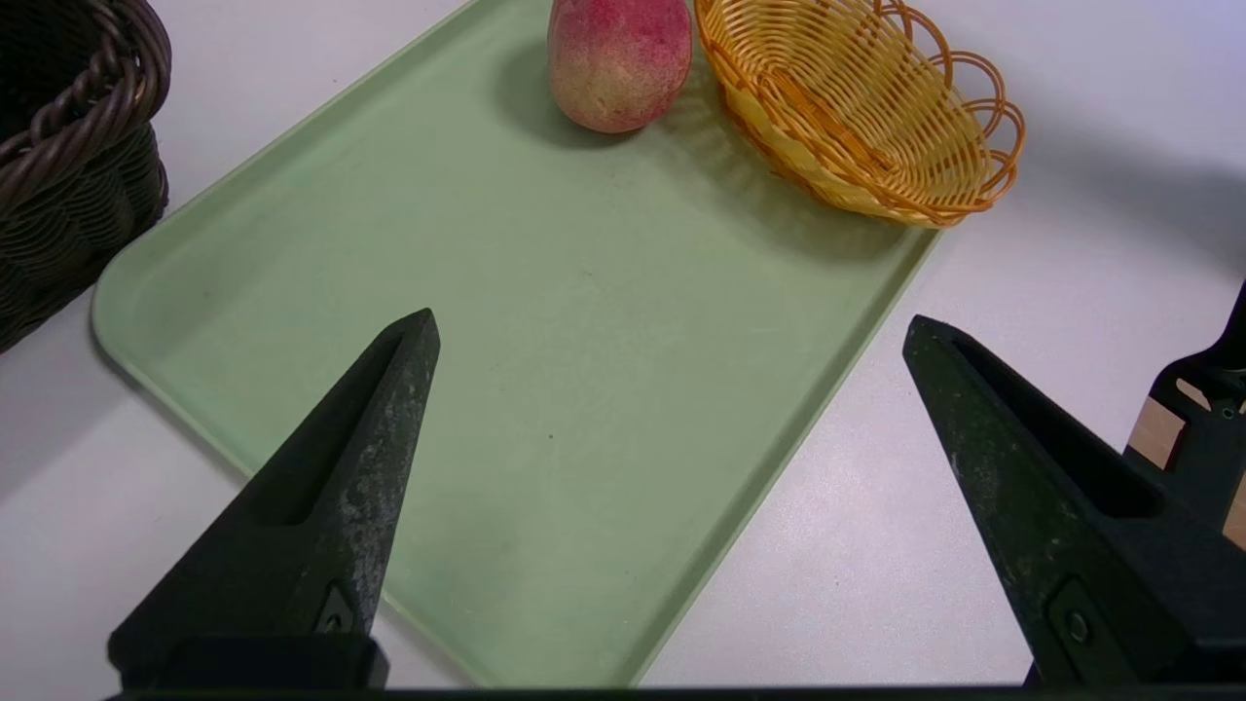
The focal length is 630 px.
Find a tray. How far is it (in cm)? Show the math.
Pixel: (659, 298)
Edge pixels: (283, 136), (759, 499)
Span in pixels = √((759 − 283)² + (499 − 136)²) = 599 px
Actual span ≈ 27.2 cm
Depth = focal length × actual span / span in pixels = 630 × 27.2 / 599 = 28.6 cm
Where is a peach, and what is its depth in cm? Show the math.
Pixel: (620, 40)
Edge pixels: (549, 66), (689, 66)
Span in pixels = 689 − 549 = 140 px
Actual span ≈ 6.5 cm
Depth = focal length × actual span / span in pixels = 630 × 6.5 / 140 = 29.2 cm
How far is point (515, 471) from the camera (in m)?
0.263
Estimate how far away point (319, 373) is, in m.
0.262
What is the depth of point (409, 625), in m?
0.239
